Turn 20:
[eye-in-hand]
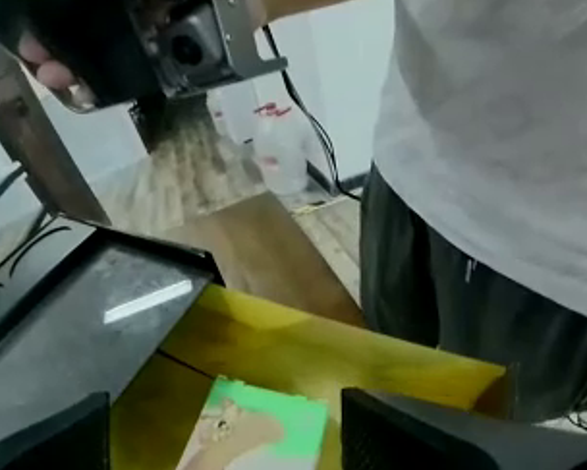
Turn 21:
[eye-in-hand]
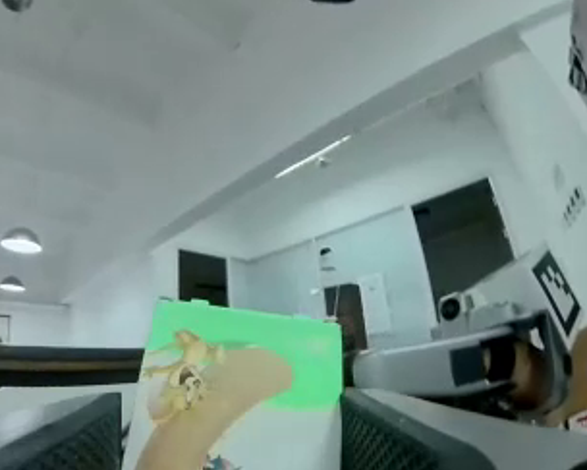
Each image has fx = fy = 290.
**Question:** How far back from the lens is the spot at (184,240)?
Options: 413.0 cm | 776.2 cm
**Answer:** 413.0 cm

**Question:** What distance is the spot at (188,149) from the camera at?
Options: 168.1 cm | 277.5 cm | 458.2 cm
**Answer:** 277.5 cm

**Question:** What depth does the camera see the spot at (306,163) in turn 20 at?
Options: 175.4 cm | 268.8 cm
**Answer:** 175.4 cm

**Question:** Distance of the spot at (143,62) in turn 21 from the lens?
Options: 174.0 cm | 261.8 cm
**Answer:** 261.8 cm

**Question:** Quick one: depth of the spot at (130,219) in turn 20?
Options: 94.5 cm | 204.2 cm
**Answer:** 204.2 cm

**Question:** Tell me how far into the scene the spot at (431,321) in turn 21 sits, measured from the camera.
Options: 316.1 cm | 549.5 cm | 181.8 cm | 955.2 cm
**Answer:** 316.1 cm

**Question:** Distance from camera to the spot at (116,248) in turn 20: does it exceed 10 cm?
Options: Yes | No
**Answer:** Yes

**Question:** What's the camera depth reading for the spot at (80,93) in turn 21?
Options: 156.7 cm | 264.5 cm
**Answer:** 264.5 cm

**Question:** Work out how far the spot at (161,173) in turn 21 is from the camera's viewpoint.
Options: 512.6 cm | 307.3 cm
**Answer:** 307.3 cm

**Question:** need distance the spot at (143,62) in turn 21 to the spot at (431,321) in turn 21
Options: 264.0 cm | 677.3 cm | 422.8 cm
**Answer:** 422.8 cm

